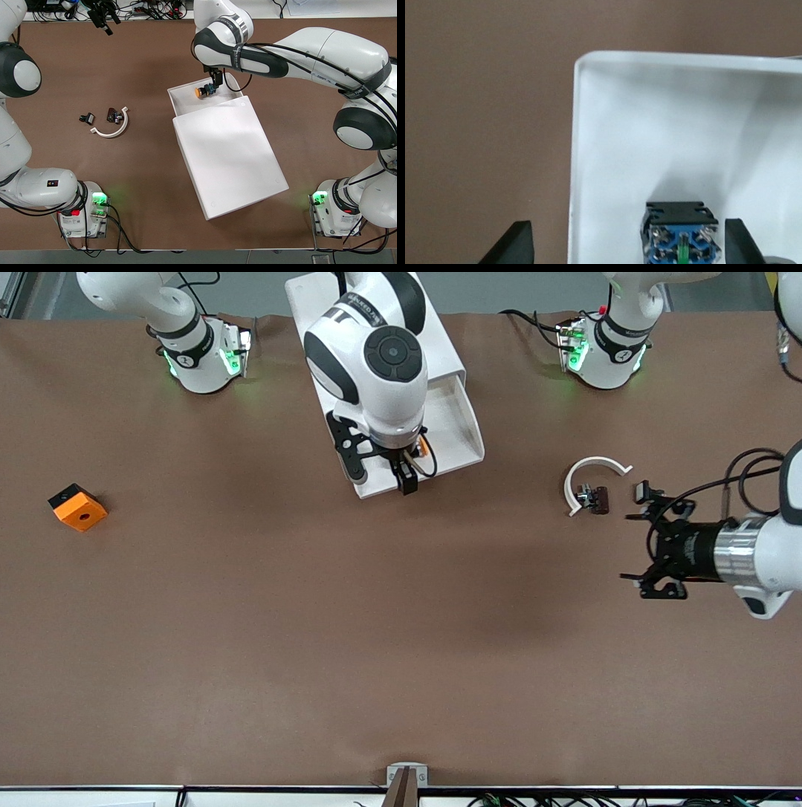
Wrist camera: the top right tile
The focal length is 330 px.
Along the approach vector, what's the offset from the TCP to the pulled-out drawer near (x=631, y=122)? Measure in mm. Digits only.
8
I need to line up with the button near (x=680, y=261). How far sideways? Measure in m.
0.025 right
